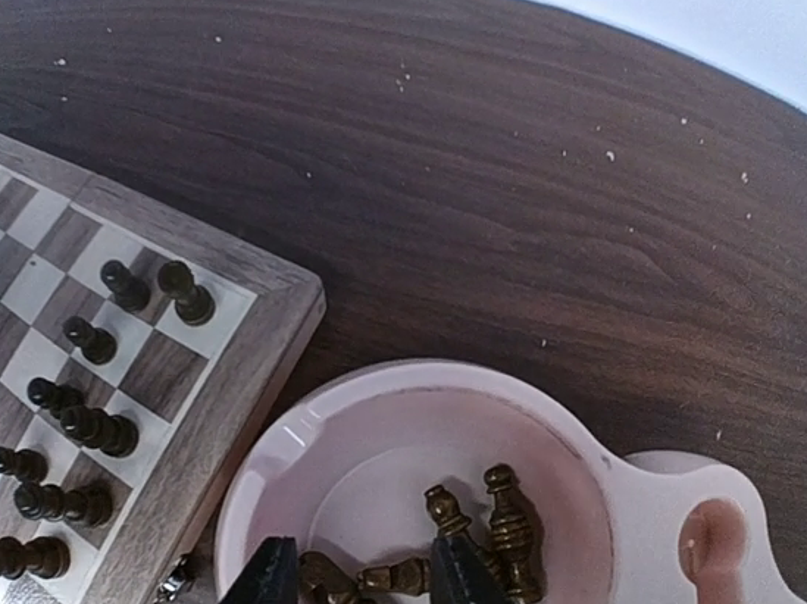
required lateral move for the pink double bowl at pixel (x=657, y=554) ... right
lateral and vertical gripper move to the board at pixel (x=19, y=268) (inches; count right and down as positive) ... -6.8, -0.5
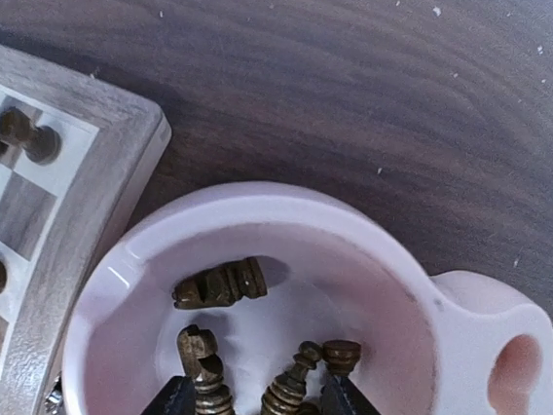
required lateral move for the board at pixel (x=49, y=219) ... left
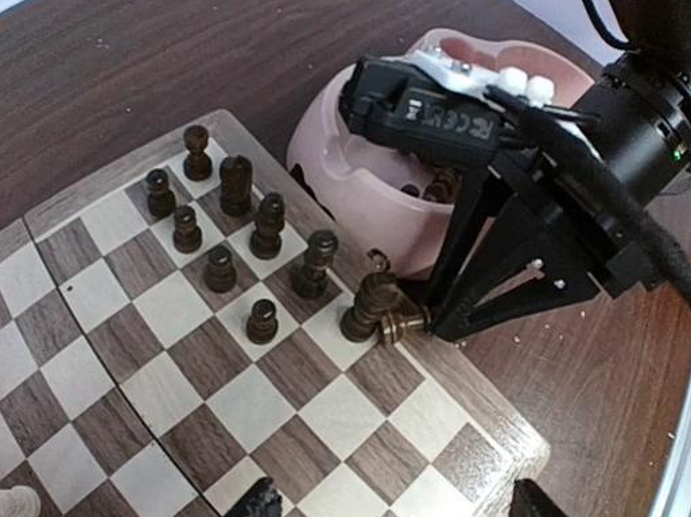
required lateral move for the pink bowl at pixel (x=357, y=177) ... left
